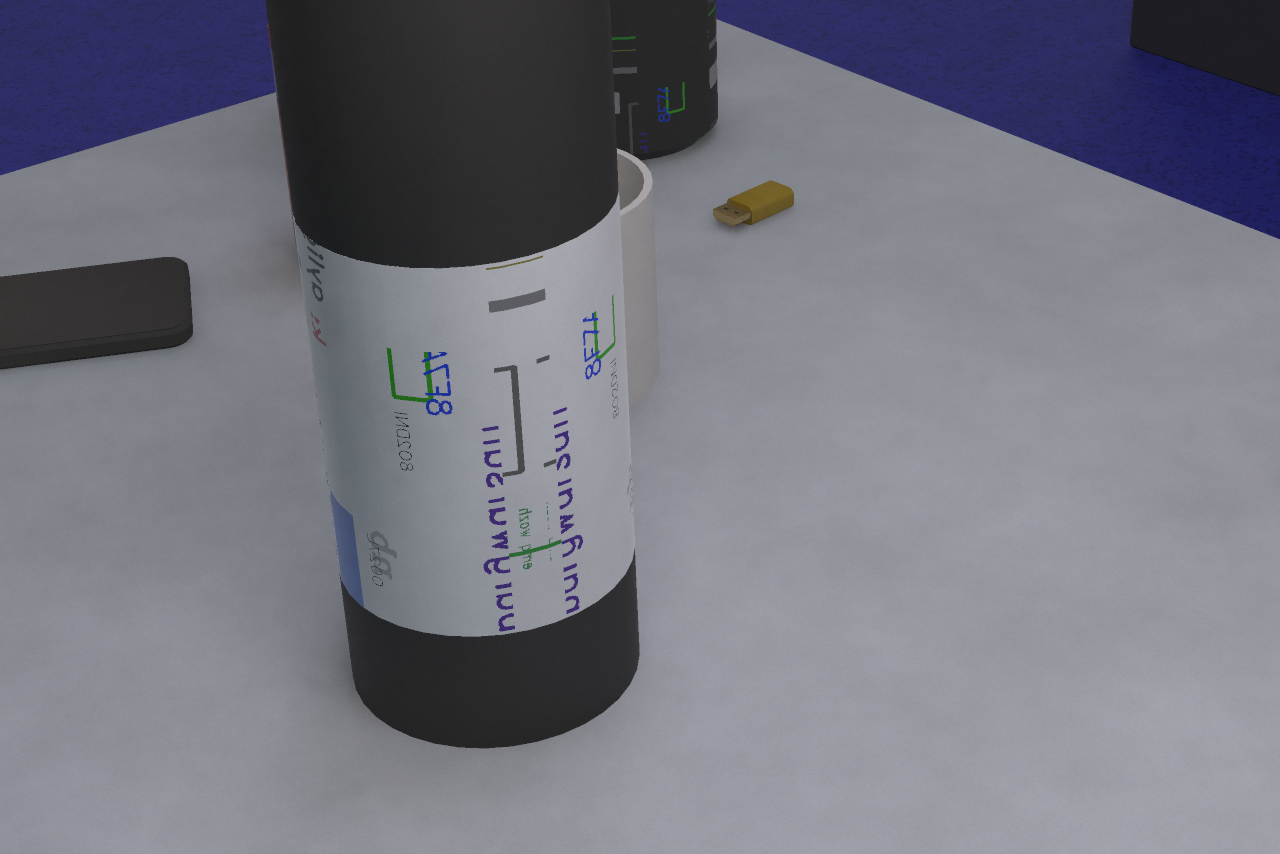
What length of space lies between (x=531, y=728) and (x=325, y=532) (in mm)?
137

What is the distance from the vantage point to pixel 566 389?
1.914 feet

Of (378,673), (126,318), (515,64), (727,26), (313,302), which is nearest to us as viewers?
(515,64)

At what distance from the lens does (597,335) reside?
58.6 centimetres

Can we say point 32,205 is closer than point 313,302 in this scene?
No

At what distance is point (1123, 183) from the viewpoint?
0.949 m

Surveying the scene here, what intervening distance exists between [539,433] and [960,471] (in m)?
0.217

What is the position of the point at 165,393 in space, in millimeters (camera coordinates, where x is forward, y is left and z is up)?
(820, 178, 13)

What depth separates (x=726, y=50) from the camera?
43.43 inches

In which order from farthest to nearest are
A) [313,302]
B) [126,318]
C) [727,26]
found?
[727,26], [126,318], [313,302]

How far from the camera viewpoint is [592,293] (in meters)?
0.579

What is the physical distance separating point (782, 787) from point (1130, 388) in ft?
0.845

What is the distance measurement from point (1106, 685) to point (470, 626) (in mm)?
190

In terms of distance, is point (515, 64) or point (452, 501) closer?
point (515, 64)

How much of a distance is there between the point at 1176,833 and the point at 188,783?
27.6 cm

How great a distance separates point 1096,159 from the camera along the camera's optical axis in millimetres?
2583

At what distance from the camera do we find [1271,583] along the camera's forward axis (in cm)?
68.9

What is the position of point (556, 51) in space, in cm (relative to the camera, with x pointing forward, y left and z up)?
(53.8, 2.1, 9.2)

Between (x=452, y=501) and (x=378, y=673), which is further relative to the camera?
(x=378, y=673)

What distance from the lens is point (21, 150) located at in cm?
272.5

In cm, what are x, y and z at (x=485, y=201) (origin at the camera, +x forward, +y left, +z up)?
(54.6, 3.9, 5.6)

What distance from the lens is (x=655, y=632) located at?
67.8cm

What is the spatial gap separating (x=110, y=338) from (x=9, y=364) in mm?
39
